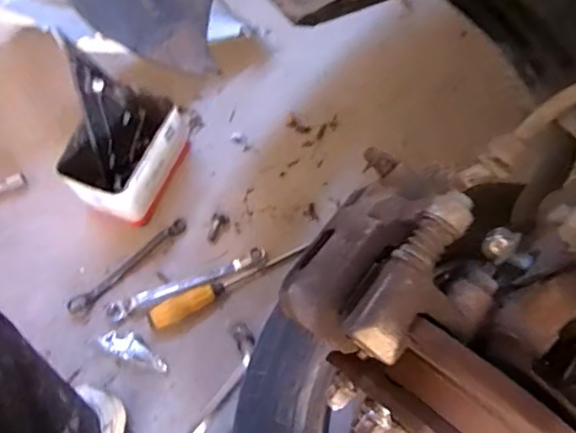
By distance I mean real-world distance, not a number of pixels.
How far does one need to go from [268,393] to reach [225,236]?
0.30 metres

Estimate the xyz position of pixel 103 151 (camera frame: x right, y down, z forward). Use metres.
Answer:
(-0.260, -0.091, 0.757)

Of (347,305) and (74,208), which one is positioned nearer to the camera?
(347,305)

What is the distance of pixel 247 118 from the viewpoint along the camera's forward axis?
866 mm

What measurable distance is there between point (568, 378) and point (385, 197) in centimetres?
16.3

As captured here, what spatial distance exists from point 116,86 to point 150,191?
161 millimetres

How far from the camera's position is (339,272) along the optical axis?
1.028 feet

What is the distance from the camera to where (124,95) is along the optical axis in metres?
0.77

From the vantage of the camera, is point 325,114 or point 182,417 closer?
point 182,417

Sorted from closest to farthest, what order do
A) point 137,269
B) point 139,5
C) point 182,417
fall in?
point 139,5 < point 182,417 < point 137,269

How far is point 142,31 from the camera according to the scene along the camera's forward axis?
554 mm

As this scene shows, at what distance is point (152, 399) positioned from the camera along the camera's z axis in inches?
27.35

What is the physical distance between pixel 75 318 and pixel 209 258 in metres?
0.20

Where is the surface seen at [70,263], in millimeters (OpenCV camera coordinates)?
(-325, 71, 801)

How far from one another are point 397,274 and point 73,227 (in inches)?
25.46

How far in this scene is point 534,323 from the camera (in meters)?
0.30

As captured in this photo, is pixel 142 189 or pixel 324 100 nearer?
pixel 142 189

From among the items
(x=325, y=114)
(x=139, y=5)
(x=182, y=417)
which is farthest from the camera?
(x=325, y=114)

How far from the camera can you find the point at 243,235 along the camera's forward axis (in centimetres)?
77.7

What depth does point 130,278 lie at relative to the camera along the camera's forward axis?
29.76 inches

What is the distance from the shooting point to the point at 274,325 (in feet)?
1.80

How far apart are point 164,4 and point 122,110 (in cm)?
21.9

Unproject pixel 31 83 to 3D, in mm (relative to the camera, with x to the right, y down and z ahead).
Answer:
(-433, -223, 908)
